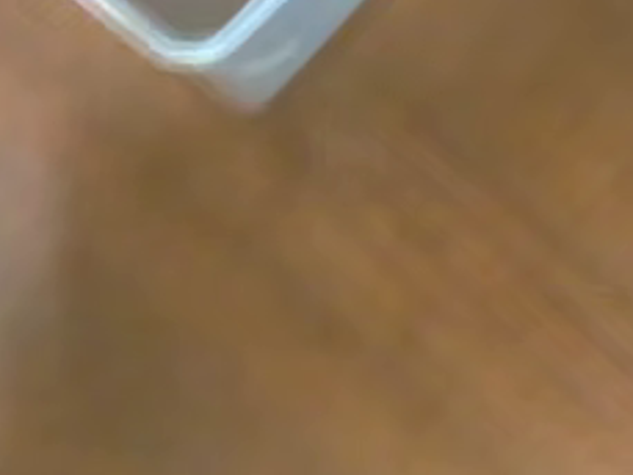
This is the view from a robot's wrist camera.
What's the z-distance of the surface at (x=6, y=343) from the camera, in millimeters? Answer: 398
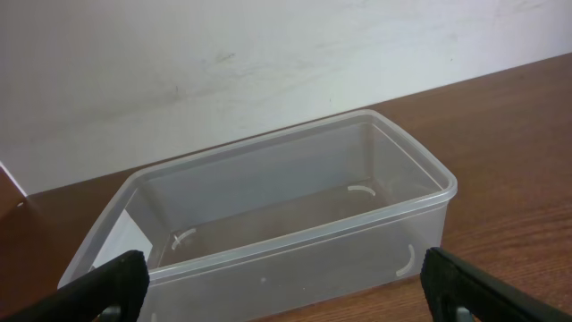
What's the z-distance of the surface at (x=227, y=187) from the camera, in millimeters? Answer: 383
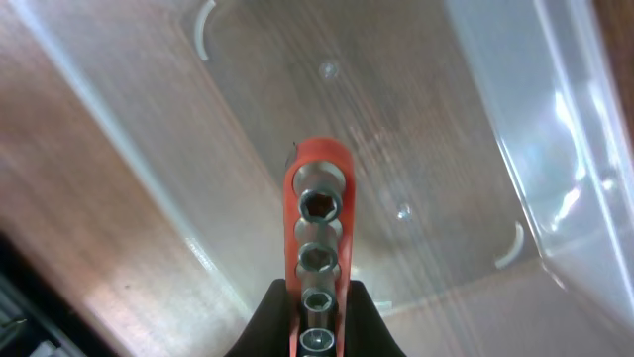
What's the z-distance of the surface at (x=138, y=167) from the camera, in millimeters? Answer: 263
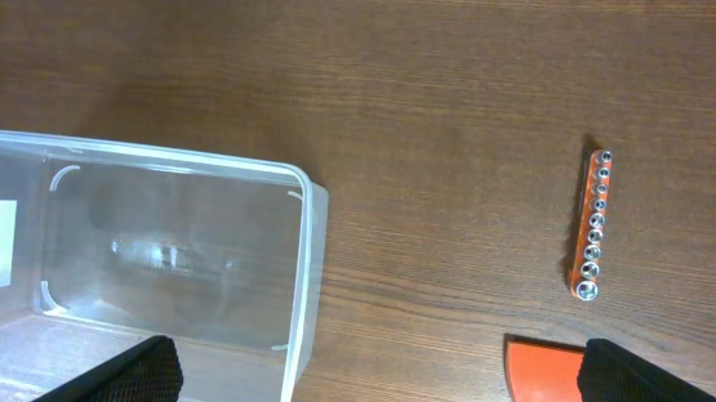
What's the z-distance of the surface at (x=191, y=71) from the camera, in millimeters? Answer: 405
